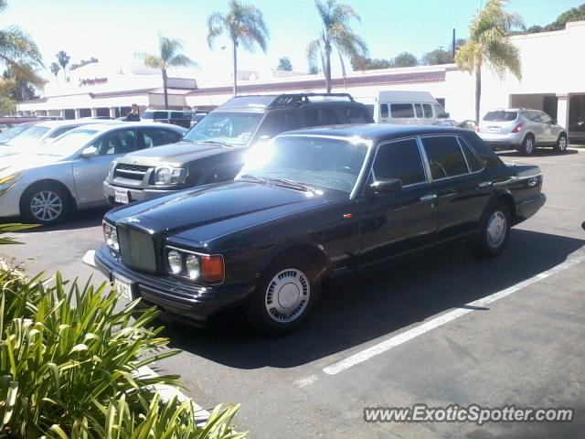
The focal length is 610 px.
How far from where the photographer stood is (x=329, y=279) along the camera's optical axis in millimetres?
5074

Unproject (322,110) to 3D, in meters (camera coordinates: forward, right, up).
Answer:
(9.88, 0.48, 1.78)

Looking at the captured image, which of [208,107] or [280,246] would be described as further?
[208,107]

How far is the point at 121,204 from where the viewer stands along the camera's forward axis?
344 inches

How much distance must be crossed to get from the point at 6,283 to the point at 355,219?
2.80 metres

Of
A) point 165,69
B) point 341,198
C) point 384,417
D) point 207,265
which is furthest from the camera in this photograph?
point 165,69

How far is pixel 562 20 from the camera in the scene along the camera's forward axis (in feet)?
218

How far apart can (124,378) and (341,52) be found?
26835mm

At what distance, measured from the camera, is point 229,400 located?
3.89m

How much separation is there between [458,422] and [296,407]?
973 mm

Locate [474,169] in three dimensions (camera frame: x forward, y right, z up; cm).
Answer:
(665, 200, 55)

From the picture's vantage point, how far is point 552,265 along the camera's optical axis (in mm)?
6789

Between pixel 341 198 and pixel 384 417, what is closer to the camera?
pixel 384 417

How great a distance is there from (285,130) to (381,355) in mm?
5435

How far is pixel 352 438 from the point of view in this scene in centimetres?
344

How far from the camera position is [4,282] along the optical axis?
3.63 meters

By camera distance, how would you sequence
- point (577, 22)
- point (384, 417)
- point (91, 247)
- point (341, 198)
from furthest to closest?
1. point (577, 22)
2. point (91, 247)
3. point (341, 198)
4. point (384, 417)

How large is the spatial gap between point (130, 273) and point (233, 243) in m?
0.98

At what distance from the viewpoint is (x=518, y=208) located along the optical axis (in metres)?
7.16

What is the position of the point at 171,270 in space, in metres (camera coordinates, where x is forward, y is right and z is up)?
(4.58, -0.91, -0.38)

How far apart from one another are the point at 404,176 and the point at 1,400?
4156 millimetres

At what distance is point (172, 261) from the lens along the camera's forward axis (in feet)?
15.0

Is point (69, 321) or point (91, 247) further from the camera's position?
point (91, 247)
